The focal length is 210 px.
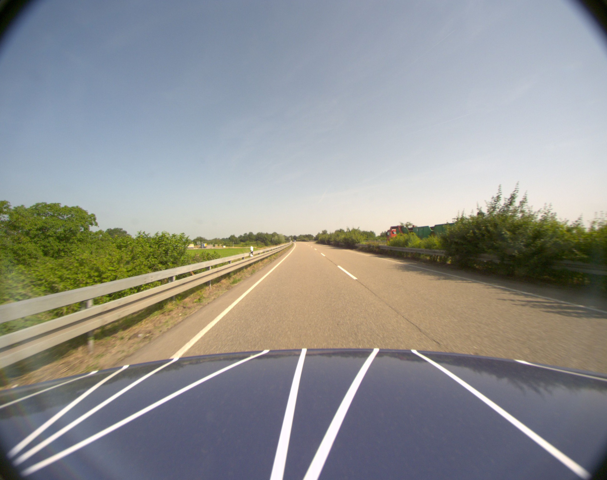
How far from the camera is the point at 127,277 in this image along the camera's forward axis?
23.6 feet

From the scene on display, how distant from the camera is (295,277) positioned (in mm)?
9549

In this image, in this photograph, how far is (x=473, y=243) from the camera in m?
8.50

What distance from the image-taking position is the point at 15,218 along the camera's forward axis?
28.2 m

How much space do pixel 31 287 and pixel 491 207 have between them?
50.1ft

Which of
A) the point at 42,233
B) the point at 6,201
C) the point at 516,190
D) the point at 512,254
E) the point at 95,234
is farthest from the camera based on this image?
the point at 95,234

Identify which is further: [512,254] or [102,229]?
[102,229]

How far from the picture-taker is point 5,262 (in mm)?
27631

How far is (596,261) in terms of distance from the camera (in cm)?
511

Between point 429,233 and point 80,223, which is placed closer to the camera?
point 429,233

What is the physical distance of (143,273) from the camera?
307 inches

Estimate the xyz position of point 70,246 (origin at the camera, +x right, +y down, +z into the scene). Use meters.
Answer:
(-46.41, 0.90, 42.20)

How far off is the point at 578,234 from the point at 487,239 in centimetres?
214

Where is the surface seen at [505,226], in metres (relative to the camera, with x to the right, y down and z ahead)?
(7.18, -0.57, 7.62)

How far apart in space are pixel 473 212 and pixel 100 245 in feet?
258

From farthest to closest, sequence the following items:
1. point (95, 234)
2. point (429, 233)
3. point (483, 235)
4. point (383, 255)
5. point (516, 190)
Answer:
point (95, 234)
point (429, 233)
point (383, 255)
point (483, 235)
point (516, 190)

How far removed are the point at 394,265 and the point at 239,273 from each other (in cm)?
869

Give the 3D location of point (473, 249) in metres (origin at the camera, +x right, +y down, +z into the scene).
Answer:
(6.85, 0.28, 8.62)

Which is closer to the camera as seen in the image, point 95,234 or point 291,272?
point 291,272

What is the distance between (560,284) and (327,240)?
50.7 metres

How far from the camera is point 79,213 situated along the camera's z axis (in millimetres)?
43822

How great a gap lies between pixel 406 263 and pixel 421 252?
1.30 metres

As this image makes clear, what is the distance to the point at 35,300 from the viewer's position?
4.70 m
